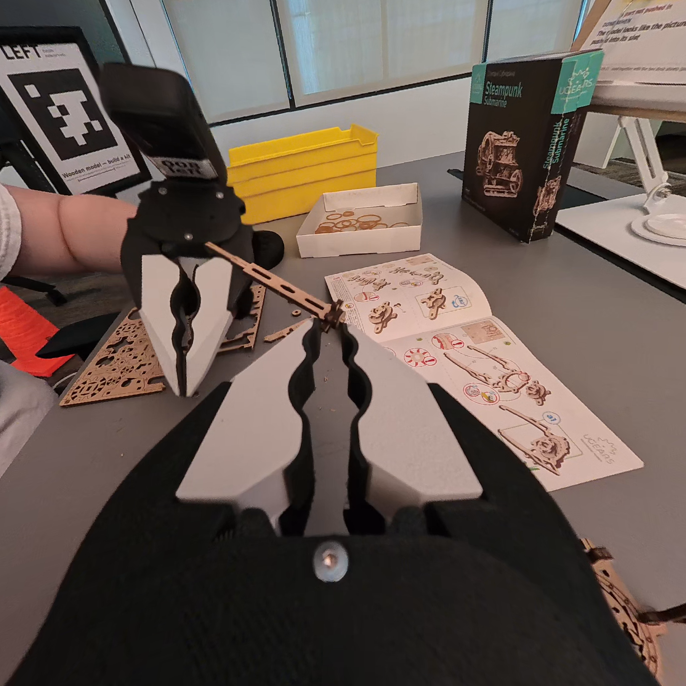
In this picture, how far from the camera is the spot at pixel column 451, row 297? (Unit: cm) The spot at pixel column 451, row 297 sits about 30.2 centimetres away.
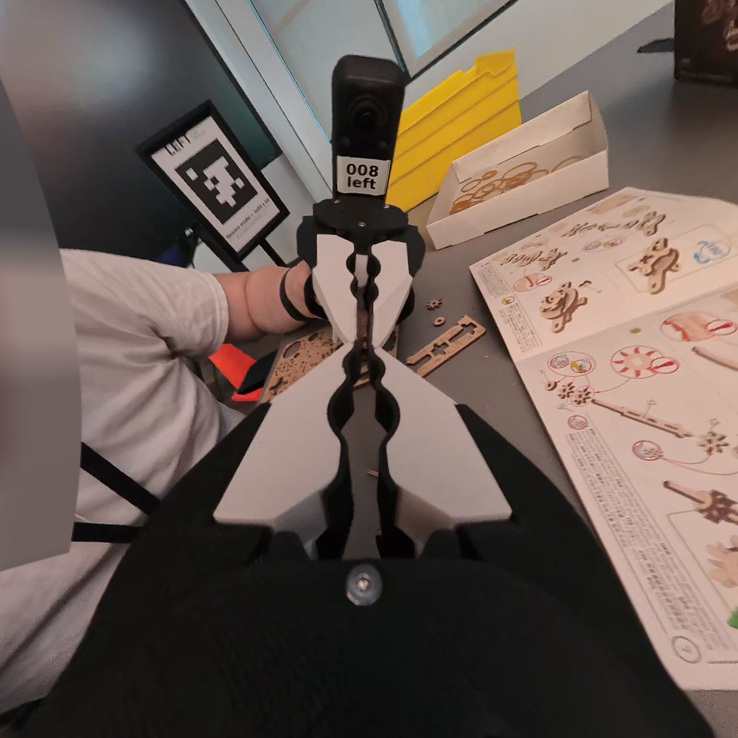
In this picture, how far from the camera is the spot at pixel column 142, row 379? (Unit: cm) The spot at pixel column 142, row 379 sits about 34.8 centimetres away.
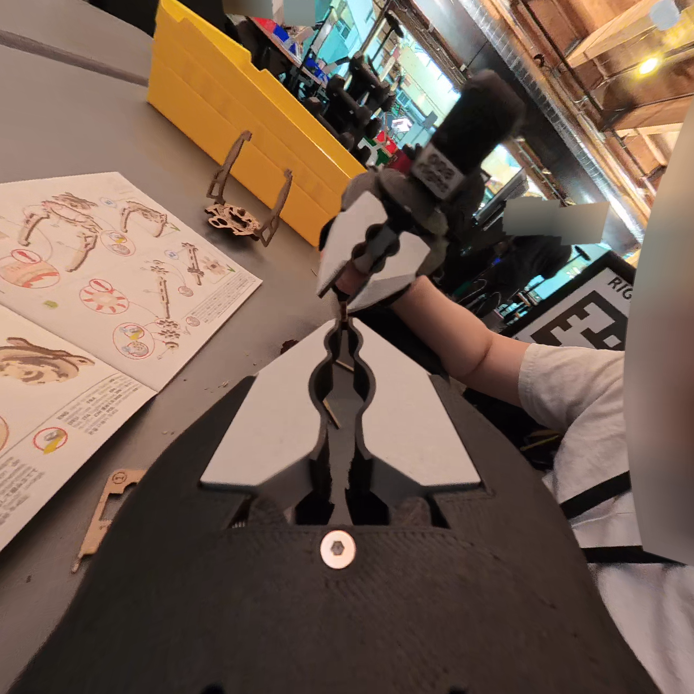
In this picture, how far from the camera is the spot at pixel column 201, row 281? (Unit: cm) The spot at pixel column 201, row 281 sits about 22.8 centimetres away.
